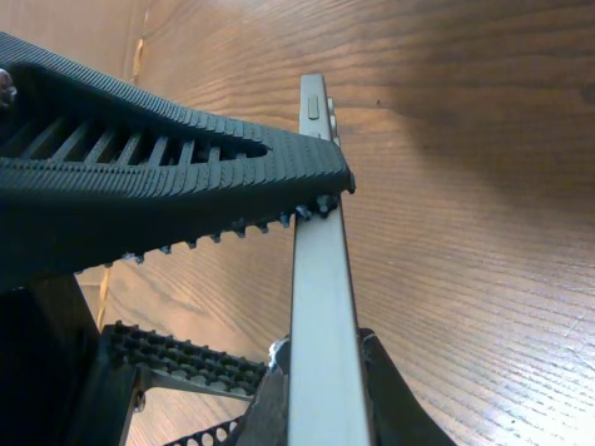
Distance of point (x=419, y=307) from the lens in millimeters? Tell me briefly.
Point (x=419, y=307) sits about 225 mm away.
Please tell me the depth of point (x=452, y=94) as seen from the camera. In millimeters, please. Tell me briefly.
Point (x=452, y=94) sits about 221 mm away.
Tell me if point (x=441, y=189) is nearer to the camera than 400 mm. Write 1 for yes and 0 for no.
1
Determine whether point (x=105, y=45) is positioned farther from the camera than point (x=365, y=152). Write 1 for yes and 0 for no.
1
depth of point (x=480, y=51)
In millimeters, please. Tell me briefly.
Roughly 209 mm from the viewpoint.
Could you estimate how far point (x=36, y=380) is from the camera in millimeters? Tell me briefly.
111 mm.
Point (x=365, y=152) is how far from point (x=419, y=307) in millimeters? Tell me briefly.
About 108 mm.
